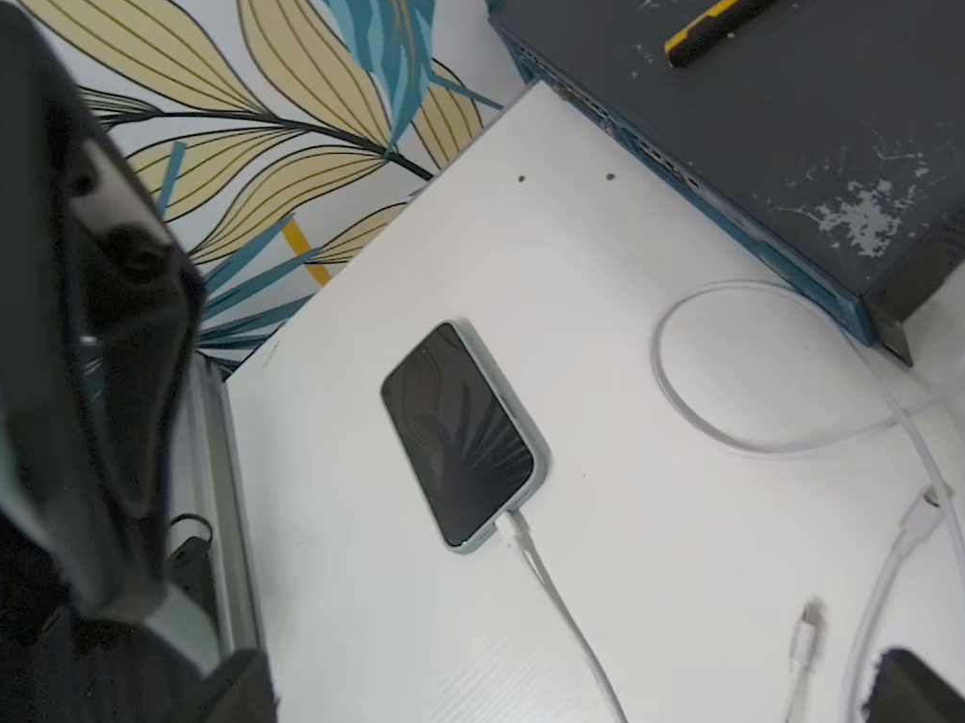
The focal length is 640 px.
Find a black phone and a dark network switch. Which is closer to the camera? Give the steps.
Black phone: pixel (464, 436), depth ~ 40.2 cm
Dark network switch: pixel (954, 51), depth ~ 31.2 cm
Depths: 31.2 < 40.2
Answer: dark network switch
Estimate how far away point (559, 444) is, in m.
0.378
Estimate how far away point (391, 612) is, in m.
0.378
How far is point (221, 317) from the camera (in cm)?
63.3
